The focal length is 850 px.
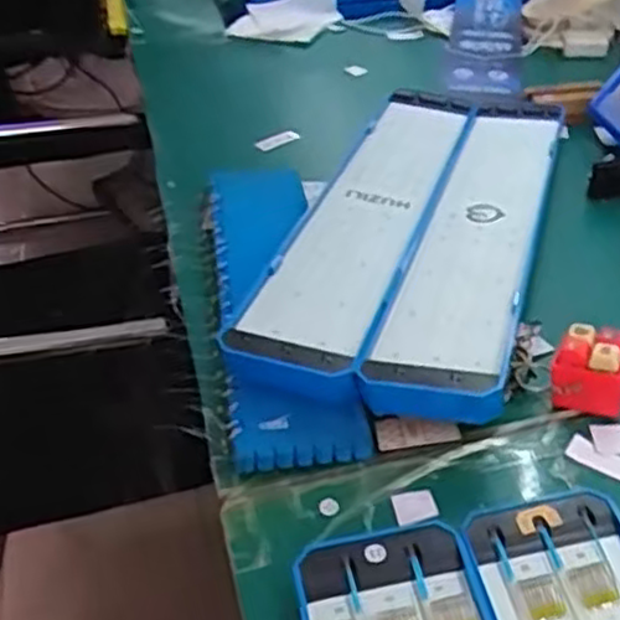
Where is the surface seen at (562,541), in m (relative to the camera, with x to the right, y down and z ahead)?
(0.135, 0.124, 0.449)

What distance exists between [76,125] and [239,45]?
30.2 cm

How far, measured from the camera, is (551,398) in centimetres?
54.4

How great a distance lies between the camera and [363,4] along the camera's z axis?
1425mm

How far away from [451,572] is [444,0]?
1.179 metres

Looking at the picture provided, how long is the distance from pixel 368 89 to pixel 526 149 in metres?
0.552

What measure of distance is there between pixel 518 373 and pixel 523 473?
0.085m

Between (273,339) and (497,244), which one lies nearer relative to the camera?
(273,339)

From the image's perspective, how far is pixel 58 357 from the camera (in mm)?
846

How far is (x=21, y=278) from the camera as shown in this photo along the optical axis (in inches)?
55.56

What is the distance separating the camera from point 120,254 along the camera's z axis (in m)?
1.363

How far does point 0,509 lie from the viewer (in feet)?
2.991

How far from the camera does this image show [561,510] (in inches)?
18.09

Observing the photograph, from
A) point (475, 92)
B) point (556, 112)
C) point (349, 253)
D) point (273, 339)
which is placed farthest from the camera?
point (475, 92)

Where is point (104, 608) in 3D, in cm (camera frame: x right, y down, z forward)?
(-34.3, 50.4, 151.3)

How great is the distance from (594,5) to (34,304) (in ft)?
3.167

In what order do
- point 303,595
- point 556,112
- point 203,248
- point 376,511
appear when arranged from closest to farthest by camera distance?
1. point 303,595
2. point 376,511
3. point 203,248
4. point 556,112

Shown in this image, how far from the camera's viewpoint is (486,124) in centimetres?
86.6

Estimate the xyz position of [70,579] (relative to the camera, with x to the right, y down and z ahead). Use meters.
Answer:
(-0.396, 0.449, 1.496)

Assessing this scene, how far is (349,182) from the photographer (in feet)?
2.470

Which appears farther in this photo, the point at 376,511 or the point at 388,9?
the point at 388,9

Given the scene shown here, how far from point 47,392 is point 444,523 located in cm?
49.0

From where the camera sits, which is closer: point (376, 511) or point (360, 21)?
point (376, 511)
